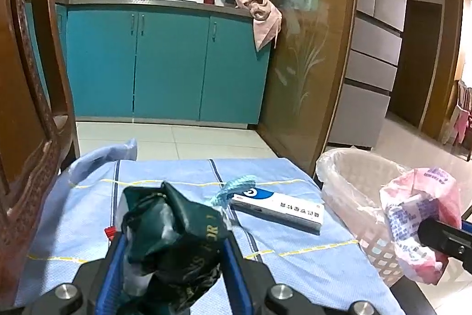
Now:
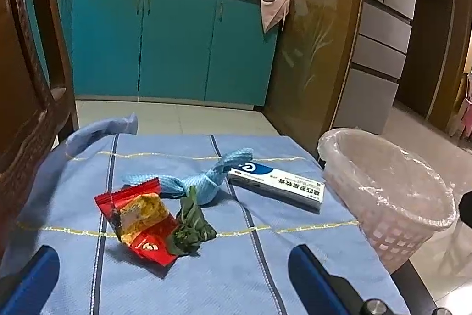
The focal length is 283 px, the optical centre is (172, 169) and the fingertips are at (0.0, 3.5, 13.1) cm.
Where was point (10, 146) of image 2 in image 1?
[18, 178]
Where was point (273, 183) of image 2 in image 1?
[274, 207]
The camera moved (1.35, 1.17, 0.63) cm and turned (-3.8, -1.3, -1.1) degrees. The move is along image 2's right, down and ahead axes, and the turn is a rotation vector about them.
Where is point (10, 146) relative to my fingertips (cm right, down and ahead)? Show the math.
Match in image 1: (18, 178)
Lens distortion: too large to triangulate
Depth ≈ 22.3 cm
Right of the camera ≈ -14.5 cm
Down from the camera ≈ -2.0 cm
From the fingertips = (right, down, depth) − fingertips = (-14.5, -2.0, 22.3) − (0.0, 3.5, 13.1) = (-14.5, -5.5, 9.2) cm
Between the fingers? no
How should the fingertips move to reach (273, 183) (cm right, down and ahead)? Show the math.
Match in image 1: (274, 207)
Lens distortion: small
Corrected for the turn = (274, 207) rotated by (3.8, 1.3, 1.1) degrees = (280, 190)
Disparity in x = 280 − 273 = 7 px, too small to triangulate
Depth ≈ 35.1 cm
Right of the camera ≈ 13.2 cm
Down from the camera ≈ 1.9 cm
From the fingertips = (right, down, depth) − fingertips = (13.2, 1.9, 35.1) − (0.0, 3.5, 13.1) = (13.2, -1.6, 22.0) cm
Between the fingers? no
